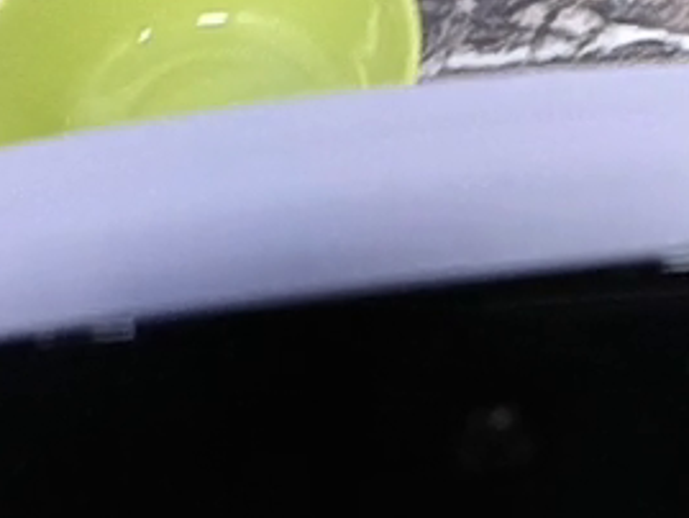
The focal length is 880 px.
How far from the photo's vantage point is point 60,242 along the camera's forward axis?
0.039 meters

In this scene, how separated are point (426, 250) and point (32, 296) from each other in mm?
18

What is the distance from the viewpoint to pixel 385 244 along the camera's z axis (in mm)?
38

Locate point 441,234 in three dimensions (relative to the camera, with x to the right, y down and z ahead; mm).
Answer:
(4, -1, 38)

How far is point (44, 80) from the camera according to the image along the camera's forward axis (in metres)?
0.225

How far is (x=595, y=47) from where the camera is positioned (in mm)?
253

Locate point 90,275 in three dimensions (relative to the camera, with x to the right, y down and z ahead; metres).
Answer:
(-0.012, 0.001, 0.039)

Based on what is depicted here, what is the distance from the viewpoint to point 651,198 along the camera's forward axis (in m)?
0.037

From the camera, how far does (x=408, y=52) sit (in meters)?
0.194

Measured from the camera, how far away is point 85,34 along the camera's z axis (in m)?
0.231

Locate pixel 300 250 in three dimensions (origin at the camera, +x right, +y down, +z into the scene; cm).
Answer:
(-0.2, 0.0, 3.9)

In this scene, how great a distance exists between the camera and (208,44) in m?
0.245

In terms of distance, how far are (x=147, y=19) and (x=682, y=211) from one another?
0.734 ft

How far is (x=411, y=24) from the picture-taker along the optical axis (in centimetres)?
19.6
